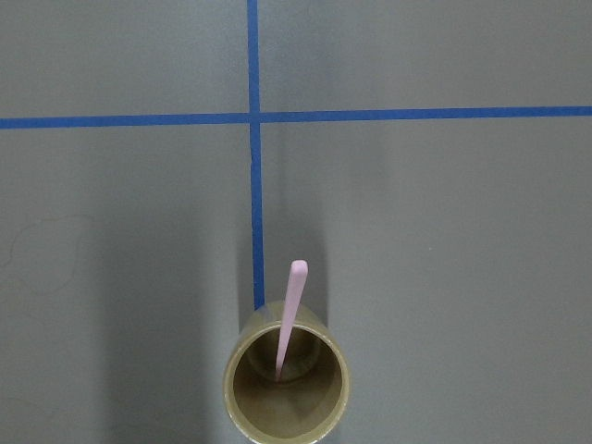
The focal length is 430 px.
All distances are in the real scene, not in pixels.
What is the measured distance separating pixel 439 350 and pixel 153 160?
0.33 metres

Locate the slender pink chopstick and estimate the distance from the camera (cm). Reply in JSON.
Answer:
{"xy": [289, 315], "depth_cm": 23.7}

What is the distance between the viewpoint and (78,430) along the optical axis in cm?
38.7

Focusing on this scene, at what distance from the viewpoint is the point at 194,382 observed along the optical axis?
394mm

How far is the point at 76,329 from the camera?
39.3 centimetres

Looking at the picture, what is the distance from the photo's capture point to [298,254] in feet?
1.33

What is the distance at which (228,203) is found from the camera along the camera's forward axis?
16.00 inches

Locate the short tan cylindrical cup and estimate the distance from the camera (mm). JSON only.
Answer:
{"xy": [288, 383], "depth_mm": 378}

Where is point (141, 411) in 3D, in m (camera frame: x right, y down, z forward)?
(-0.143, 0.174, 0.390)

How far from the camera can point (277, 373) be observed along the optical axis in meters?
0.35

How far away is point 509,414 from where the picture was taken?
1.319 ft

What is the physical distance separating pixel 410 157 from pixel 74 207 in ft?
1.06

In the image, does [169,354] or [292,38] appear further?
[292,38]

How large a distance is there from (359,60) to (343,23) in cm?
4.1

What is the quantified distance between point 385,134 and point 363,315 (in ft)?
0.58

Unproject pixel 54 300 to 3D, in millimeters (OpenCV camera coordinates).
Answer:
(-224, 73, 394)

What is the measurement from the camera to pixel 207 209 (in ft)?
1.33
